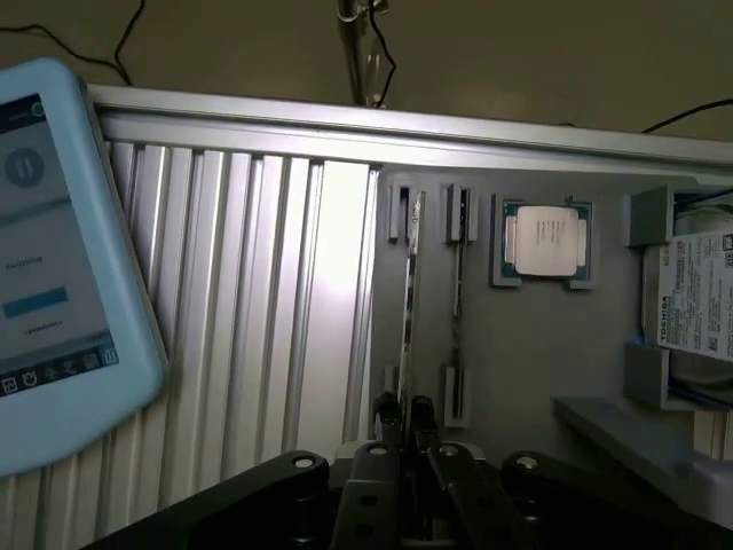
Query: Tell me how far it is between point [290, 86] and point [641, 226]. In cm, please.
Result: 109.6 cm
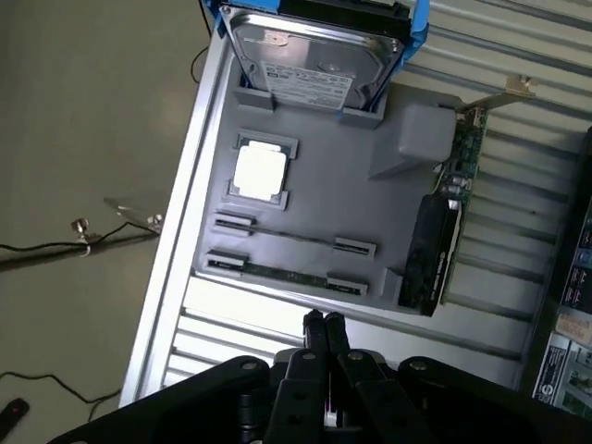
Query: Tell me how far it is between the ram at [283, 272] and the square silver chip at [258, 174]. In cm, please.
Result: 9.1 cm
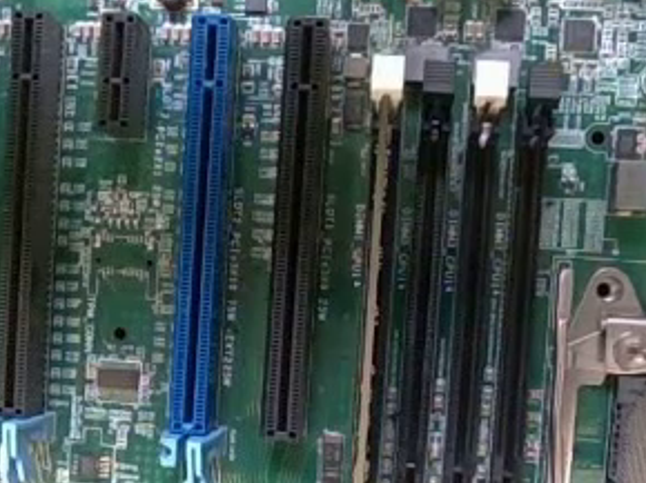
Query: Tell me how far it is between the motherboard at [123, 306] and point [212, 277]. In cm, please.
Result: 2.5 cm
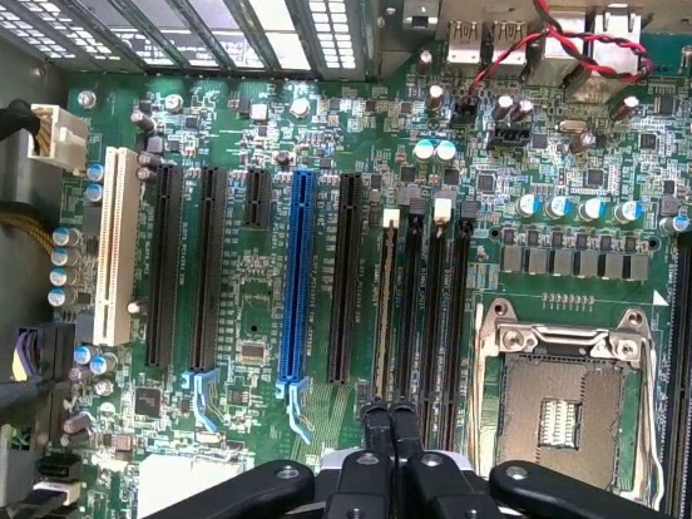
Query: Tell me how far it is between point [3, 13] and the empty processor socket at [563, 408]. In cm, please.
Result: 26.5 cm
